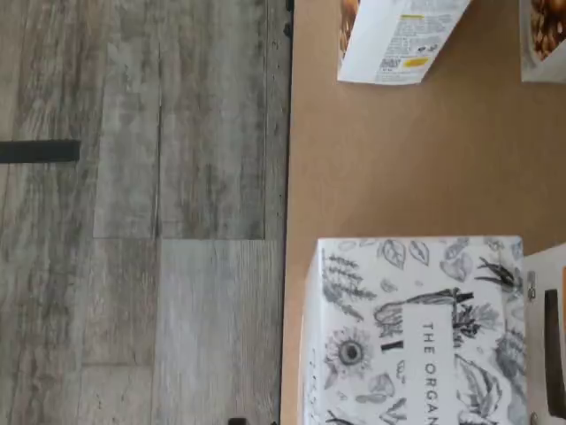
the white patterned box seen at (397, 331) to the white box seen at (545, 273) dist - 19.6 cm
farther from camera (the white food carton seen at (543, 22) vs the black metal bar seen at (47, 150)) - the black metal bar
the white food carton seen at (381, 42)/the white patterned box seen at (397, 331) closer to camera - the white patterned box
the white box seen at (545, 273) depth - 31.7 cm
